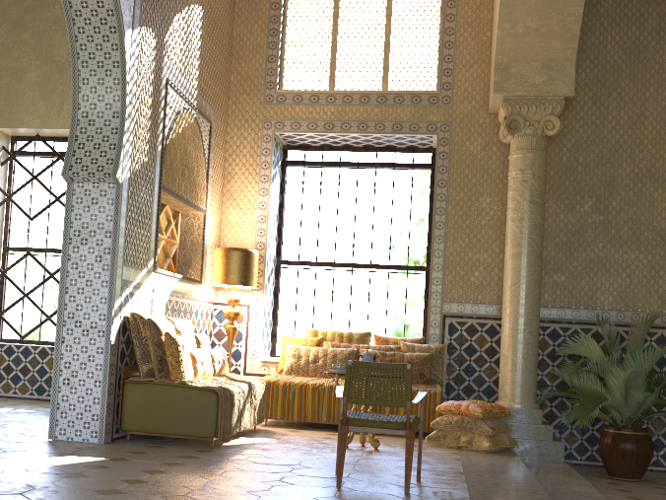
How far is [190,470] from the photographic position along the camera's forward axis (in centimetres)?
854

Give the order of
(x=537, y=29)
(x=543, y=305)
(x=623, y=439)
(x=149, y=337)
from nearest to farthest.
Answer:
(x=149, y=337), (x=623, y=439), (x=537, y=29), (x=543, y=305)

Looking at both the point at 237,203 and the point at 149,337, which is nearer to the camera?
the point at 149,337

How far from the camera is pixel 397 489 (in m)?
8.31

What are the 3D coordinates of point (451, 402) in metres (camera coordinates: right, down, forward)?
(1.67, 2.17, 12.40)

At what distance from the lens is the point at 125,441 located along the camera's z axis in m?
10.5

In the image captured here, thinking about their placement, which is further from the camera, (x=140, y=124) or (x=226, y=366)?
(x=226, y=366)

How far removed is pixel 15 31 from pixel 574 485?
1253 centimetres

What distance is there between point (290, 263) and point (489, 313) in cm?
375

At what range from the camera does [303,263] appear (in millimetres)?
16020

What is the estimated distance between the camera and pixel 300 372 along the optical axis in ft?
46.2

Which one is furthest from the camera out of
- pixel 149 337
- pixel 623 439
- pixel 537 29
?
pixel 537 29

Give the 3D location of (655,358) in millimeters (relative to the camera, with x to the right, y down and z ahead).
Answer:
(4559, 1546, 12654)

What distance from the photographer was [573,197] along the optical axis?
1468 cm

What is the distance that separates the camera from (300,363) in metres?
14.1

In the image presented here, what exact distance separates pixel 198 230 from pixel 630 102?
734 cm

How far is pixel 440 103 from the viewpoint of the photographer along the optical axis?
15.1 m

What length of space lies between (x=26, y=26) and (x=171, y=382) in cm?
898

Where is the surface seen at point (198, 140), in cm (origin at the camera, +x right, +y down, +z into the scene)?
(-211, -171, 1365)

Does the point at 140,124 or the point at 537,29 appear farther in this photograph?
the point at 537,29

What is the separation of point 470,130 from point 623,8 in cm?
313

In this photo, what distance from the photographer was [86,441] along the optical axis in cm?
1003

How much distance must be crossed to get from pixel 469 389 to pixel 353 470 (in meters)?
5.57
